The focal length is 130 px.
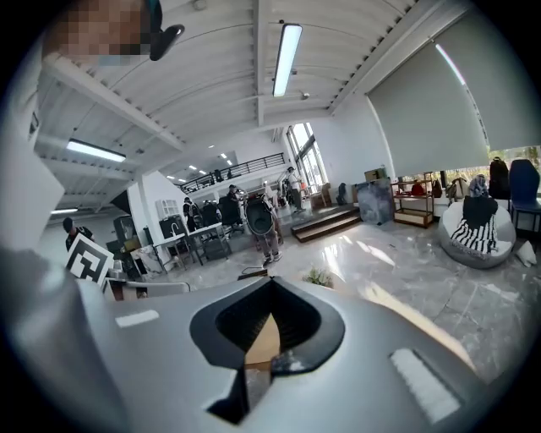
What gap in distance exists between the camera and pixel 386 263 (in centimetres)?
100.5

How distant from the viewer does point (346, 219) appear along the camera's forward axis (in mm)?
2465

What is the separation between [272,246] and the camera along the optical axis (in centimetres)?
199.6

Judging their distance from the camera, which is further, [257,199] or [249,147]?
[249,147]

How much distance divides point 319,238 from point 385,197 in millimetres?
1389

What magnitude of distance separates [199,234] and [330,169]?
156.61 inches

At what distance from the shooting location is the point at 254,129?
8.181 feet

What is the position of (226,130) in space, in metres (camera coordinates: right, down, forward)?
(-1.005, -1.848, 2.424)

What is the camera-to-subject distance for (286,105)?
222.9cm

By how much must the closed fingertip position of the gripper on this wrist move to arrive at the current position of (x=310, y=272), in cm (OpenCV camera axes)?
(19.9, 24.2, 48.8)

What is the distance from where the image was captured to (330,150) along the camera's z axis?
10.856 ft

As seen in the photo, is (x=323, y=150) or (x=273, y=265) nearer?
(x=273, y=265)

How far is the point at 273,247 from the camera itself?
1.989 meters

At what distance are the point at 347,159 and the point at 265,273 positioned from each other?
3.317 meters

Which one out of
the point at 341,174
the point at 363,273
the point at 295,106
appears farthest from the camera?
the point at 341,174

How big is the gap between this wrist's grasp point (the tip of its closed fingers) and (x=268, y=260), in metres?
1.944

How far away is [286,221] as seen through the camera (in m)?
3.213

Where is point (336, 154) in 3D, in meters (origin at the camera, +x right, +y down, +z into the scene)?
(1.763, -1.647, 3.084)

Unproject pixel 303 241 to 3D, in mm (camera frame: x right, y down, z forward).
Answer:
(583, 505, 2300)

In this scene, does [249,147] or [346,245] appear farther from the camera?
[249,147]

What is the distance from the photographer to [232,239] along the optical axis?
9.758ft

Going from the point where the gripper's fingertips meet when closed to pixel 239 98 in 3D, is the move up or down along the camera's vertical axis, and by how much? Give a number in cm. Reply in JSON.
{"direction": "up", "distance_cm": 204.3}

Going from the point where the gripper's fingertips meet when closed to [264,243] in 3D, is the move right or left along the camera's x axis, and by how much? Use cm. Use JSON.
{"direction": "left", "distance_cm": 12.9}

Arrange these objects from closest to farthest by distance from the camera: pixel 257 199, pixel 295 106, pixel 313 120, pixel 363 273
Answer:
pixel 363 273 → pixel 257 199 → pixel 295 106 → pixel 313 120

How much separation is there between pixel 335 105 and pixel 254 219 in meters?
3.244

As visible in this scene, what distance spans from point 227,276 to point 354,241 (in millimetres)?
2038

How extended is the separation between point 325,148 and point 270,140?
7.725 ft
